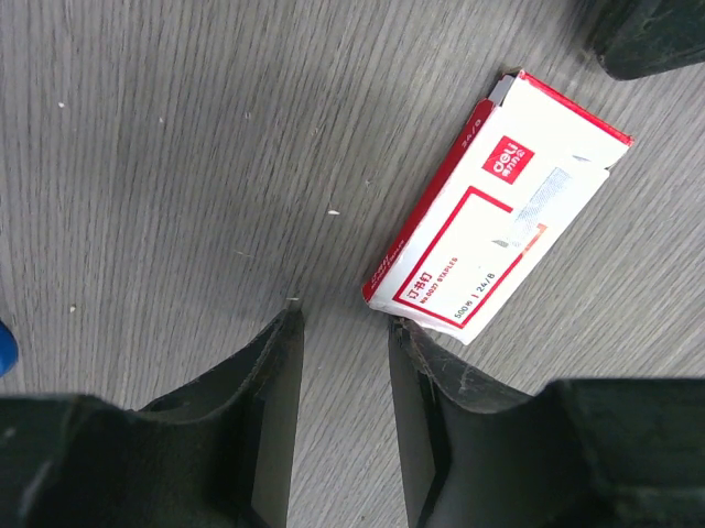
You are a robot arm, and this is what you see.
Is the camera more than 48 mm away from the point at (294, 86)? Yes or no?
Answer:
yes
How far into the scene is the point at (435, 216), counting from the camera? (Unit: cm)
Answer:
12.2
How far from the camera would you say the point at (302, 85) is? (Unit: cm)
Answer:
11.3
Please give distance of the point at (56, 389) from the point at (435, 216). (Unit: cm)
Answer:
15.9
